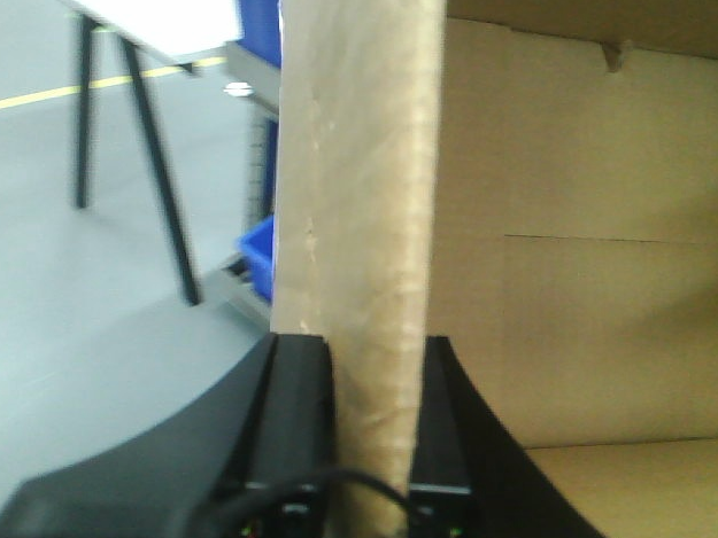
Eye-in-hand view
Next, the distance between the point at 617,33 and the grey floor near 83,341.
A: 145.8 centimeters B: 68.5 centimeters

A

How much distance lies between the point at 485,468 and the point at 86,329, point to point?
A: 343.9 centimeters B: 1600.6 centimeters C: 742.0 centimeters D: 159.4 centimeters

D

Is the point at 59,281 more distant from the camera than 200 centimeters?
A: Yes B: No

B

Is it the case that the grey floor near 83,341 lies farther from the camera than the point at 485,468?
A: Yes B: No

A

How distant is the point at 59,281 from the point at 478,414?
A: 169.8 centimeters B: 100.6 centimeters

A

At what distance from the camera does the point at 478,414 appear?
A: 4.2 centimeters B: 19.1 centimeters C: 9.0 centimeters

C

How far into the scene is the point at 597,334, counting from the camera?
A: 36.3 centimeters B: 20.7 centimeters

A

